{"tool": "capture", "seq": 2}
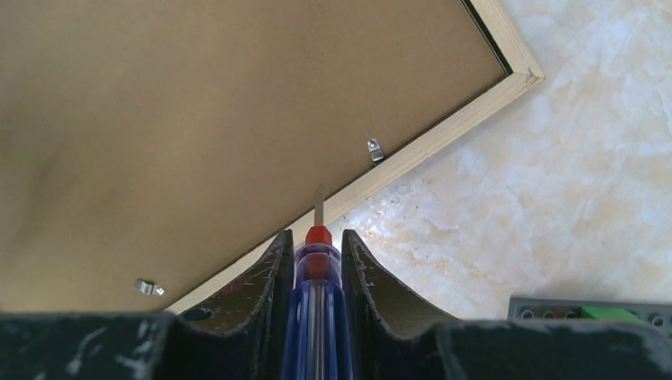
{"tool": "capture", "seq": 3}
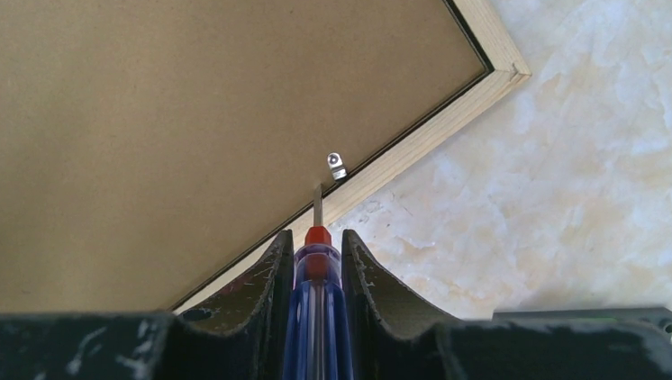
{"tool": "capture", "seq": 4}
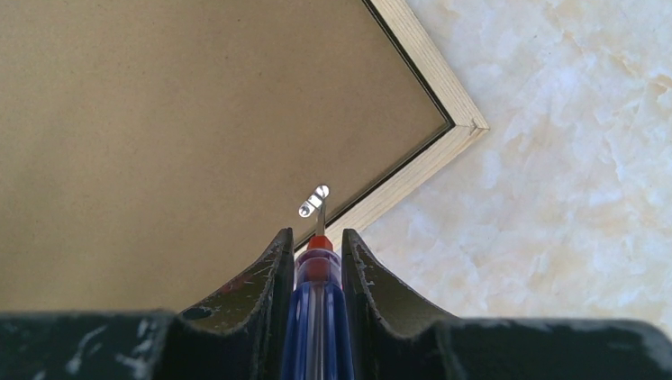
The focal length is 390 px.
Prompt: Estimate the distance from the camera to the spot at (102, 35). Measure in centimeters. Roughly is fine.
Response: About 21 centimetres.

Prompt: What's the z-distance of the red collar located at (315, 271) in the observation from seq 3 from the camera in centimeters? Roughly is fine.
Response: About 13 centimetres.

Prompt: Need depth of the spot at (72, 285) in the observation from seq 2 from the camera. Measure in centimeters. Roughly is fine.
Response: About 29 centimetres.

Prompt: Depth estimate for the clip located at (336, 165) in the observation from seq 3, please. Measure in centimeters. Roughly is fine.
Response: About 23 centimetres.

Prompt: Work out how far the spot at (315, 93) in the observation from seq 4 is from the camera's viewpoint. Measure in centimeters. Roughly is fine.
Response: About 23 centimetres.

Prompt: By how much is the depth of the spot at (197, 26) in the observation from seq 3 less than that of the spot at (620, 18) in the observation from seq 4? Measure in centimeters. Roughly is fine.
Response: 3 centimetres.

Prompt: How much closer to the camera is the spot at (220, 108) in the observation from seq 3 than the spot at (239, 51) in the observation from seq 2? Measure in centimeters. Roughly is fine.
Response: 4 centimetres.

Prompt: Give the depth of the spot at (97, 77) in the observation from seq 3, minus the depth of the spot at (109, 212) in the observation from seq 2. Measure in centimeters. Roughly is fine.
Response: -6 centimetres.

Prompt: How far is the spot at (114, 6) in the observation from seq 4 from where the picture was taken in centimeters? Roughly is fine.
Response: About 20 centimetres.

